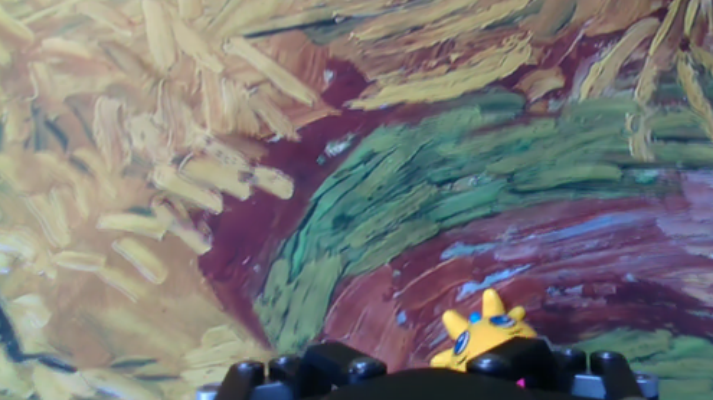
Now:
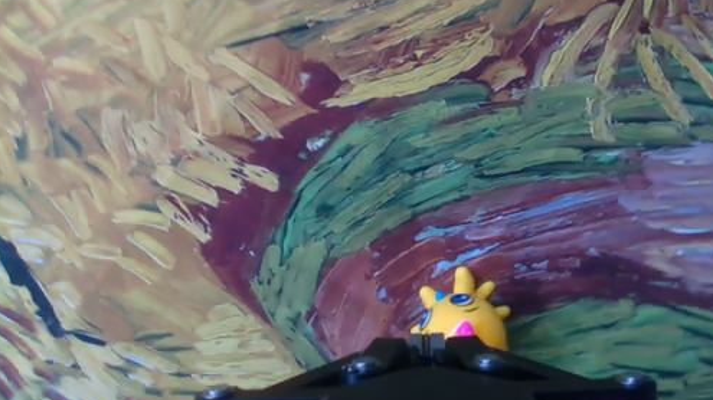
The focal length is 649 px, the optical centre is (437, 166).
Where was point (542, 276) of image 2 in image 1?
[575, 303]
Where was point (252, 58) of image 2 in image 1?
[273, 51]
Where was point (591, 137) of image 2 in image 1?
[629, 154]
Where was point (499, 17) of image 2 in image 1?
[538, 25]
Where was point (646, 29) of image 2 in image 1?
[686, 46]
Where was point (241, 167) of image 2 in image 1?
[251, 171]
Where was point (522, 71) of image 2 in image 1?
[560, 81]
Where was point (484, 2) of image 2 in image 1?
[524, 8]
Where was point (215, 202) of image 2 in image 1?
[219, 208]
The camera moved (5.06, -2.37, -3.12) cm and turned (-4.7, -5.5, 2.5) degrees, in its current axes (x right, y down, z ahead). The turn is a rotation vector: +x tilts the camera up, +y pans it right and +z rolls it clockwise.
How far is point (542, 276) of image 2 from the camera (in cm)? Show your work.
Same point in image 1: (575, 303)
Lens distortion: small
Corrected for the turn = (575, 303) rotated by (4.7, 5.5, -2.5) degrees = (644, 243)
Parallax in x = 644 - 542 = 102 px
Pixels from centre = 644 - 437 = 207 px
Depth = (focal length · move right - pixels from centre · move ahead) / parallax = (649 · 5.06 - 207 · (-3.12)) / 102 = (3283.94 - (-645.84)) / 102 = 3929.78 / 102 = 38.5 cm
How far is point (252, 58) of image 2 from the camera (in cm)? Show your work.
Same point in image 1: (273, 51)
Lens distortion: small
Corrected for the turn = (273, 51) rotated by (4.7, 5.5, -2.5) degrees = (330, 4)
Parallax in x = 330 - 252 = 78 px
Pixels from centre = 330 - 437 = -107 px
Depth = (focal length · move right - pixels from centre · move ahead) / parallax = (649 · 5.06 - (-107) · (-3.12)) / 78 = (3283.94 - 333.84) / 78 = 2950.1 / 78 = 37.8 cm
